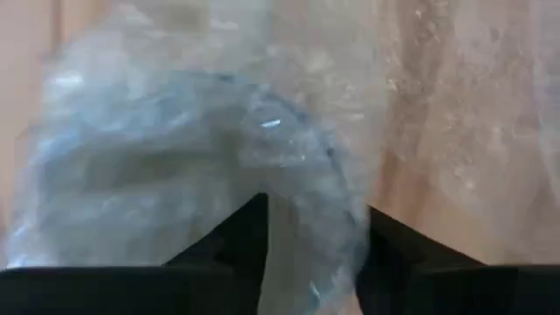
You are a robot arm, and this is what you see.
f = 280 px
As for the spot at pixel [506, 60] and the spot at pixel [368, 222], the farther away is the spot at pixel [506, 60].
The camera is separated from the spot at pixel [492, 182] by 18.4 cm.
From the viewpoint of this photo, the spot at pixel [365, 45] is 16.3 cm away.
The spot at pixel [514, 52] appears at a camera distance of 16.4 cm.
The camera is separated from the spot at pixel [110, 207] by 16.7 cm.
